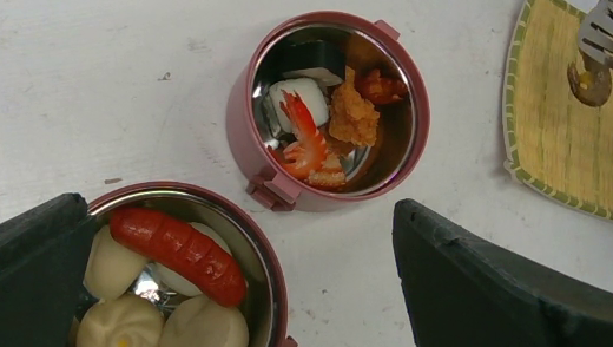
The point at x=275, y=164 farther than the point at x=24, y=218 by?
That's about 23.5 cm.
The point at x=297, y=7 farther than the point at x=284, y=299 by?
That's about 14.6 cm.
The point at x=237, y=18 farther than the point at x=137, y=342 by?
That's about 11.0 cm.
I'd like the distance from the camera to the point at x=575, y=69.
It's 51.1 cm away.
